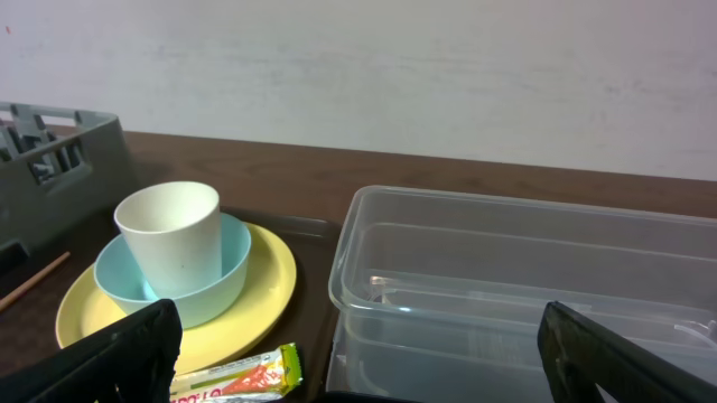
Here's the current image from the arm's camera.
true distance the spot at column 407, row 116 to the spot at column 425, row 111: 2.9 cm.
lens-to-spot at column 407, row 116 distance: 57.6 cm.
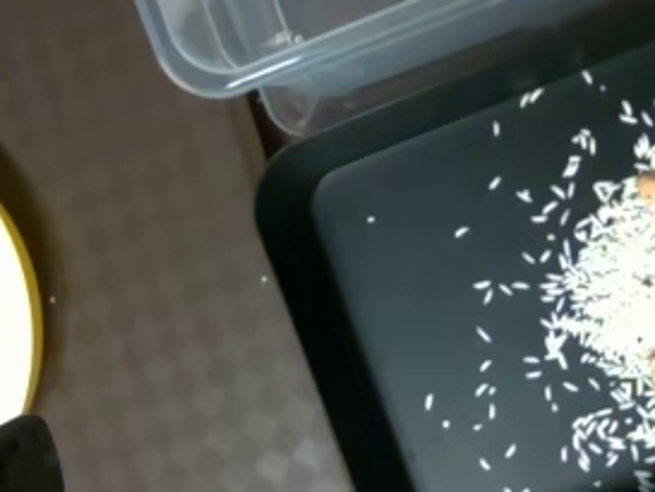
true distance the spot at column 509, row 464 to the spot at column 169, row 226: 17.2 cm.
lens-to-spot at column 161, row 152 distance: 34.4 cm.
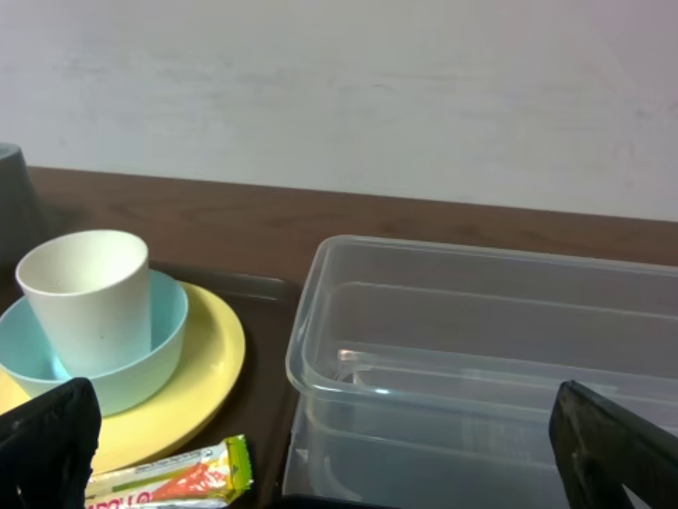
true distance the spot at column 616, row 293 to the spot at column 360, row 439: 19.5 cm.
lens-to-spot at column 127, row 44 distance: 55.1 cm.
